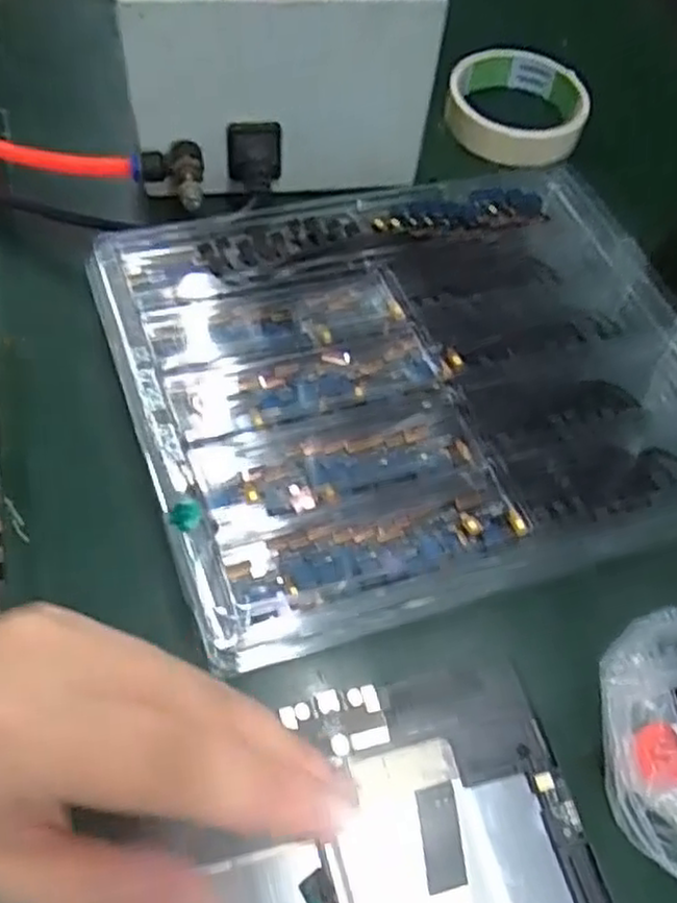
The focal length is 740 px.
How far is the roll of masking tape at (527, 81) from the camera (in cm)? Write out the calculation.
Edges: (443, 109), (590, 109)
True span ≈ 9.4 cm
Span in pixels = 590 − 443 = 147 px
Depth = focal length × true span ÷ span in pixels = 740 × 9.4 ÷ 147 = 47.3 cm
